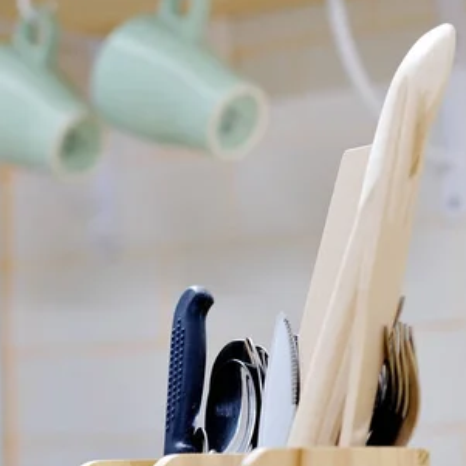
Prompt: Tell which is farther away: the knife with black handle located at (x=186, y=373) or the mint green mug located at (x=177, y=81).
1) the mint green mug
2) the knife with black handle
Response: 1)

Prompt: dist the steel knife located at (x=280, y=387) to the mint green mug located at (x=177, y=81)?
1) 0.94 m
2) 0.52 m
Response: 2)

